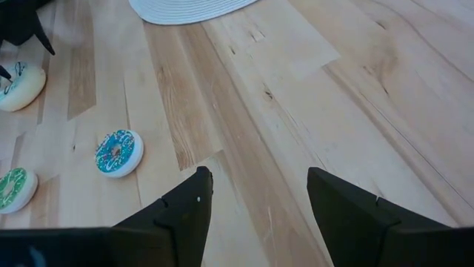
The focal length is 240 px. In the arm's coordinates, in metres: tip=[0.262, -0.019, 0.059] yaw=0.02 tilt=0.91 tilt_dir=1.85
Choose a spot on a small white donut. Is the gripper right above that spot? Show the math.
Small white donut: at (20, 91)
Going straight down, the gripper lands at: (285, 211)
Offset right in the image ≈ -0.351 m
Offset up in the image ≈ 0.180 m
Image right, in the arm's axes = (cos(yaw), sin(yaw)) = (cos(0.02), sin(0.02)) = (1.000, 0.020)
Image up, in the arm's axes = (-sin(yaw), cos(yaw)) = (-0.020, 1.000)
Move = offset right × image right + offset up × image up = -0.351 × (1.000, 0.020) + 0.180 × (-0.020, 1.000) = (-0.355, 0.173) m
Goal = tip + move = (0.262, -0.019) + (-0.355, 0.173) = (-0.093, 0.154) m
Distance to move = √((-0.355)² + 0.173²) = 0.395 m
Lined up (within 0.02 m)? 0.395 ≥ 0.02, so no
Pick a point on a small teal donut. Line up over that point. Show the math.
Small teal donut: at (114, 151)
Going straight down, the gripper lands at: (285, 211)
Offset right in the image ≈ -0.154 m
Offset up in the image ≈ 0.061 m
Image right, in the arm's axes = (cos(yaw), sin(yaw)) = (cos(0.02), sin(0.02)) = (1.000, 0.020)
Image up, in the arm's axes = (-sin(yaw), cos(yaw)) = (-0.020, 1.000)
Move = offset right × image right + offset up × image up = -0.154 × (1.000, 0.020) + 0.061 × (-0.020, 1.000) = (-0.155, 0.058) m
Goal = tip + move = (0.262, -0.019) + (-0.155, 0.058) = (0.107, 0.039) m
Distance to move = √((-0.155)² + 0.058²) = 0.165 m
Lined up already (within 0.02 m)? 0.165 ≥ 0.02, so no
